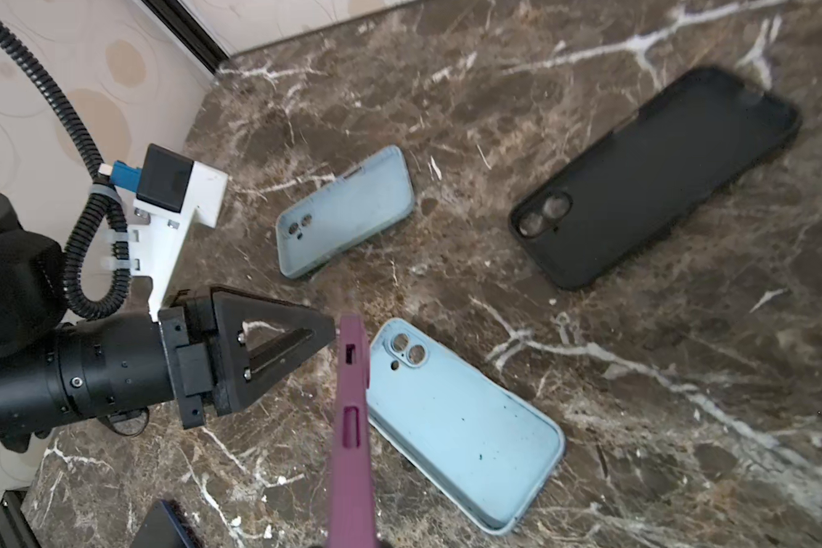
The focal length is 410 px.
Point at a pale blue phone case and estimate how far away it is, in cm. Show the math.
Pixel: (484, 445)
Opposite edges: (418, 468), (484, 376)
Size in pixels = √((484 - 418)² + (468 - 376)²) = 113 px
Real size ≈ 7.4 cm
Distance from the camera = focal length · real size / size in pixels = 410 · 7.4 / 113 = 26.8 cm
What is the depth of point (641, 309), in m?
0.243
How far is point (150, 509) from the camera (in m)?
0.416
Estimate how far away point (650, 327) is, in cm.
23.8
